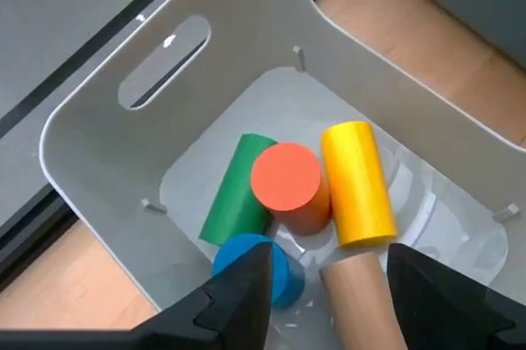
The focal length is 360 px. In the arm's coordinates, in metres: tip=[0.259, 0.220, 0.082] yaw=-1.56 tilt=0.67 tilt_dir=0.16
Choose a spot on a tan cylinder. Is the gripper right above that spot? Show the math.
Tan cylinder: pixel (366, 321)
Spot straight below the gripper: (334, 282)
Gap right in the image ≈ 0.014 m
Gap up in the image ≈ -0.017 m
Image right, in the arm's axes = (cos(yaw), sin(yaw)) = (cos(-1.56), sin(-1.56)) = (0.011, -1.000)
Image up, in the arm's axes = (-sin(yaw), cos(yaw)) = (1.000, 0.011)
Move = gap right * image right + gap up * image up = 0.014 * (0.011, -1.000) + (-0.017) * (1.000, 0.011) = (-0.017, -0.014) m
Target = tip + move = (0.259, 0.220) + (-0.017, -0.014) = (0.242, 0.206) m
Distance to move = sqrt((-0.017)^2 + (-0.014)^2) = 0.022 m
Lined up (within 0.02 m)? 0.022 >= 0.02, so no
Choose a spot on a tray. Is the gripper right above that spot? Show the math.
Tray: pixel (85, 145)
Spot straight below the gripper: (334, 282)
Gap right in the image ≈ -0.113 m
Gap up in the image ≈ 0.061 m
Image right, in the arm's axes = (cos(yaw), sin(yaw)) = (cos(-1.56), sin(-1.56)) = (0.011, -1.000)
Image up, in the arm's axes = (-sin(yaw), cos(yaw)) = (1.000, 0.011)
Move = gap right * image right + gap up * image up = -0.113 * (0.011, -1.000) + 0.061 * (1.000, 0.011) = (0.060, 0.114) m
Target = tip + move = (0.259, 0.220) + (0.060, 0.114) = (0.319, 0.334) m
Distance to move = sqrt(0.060^2 + 0.114^2) = 0.129 m
Lined up (within 0.02 m)? 0.129 >= 0.02, so no
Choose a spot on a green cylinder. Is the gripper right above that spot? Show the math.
Green cylinder: pixel (230, 197)
Spot straight below the gripper: (334, 282)
Gap right in the image ≈ -0.052 m
Gap up in the image ≈ 0.045 m
Image right, in the arm's axes = (cos(yaw), sin(yaw)) = (cos(-1.56), sin(-1.56)) = (0.011, -1.000)
Image up, in the arm's axes = (-sin(yaw), cos(yaw)) = (1.000, 0.011)
Move = gap right * image right + gap up * image up = -0.052 * (0.011, -1.000) + 0.045 * (1.000, 0.011) = (0.044, 0.052) m
Target = tip + move = (0.259, 0.220) + (0.044, 0.052) = (0.303, 0.272) m
Distance to move = sqrt(0.044^2 + 0.052^2) = 0.068 m
Lined up (within 0.02 m)? 0.068 >= 0.02, so no
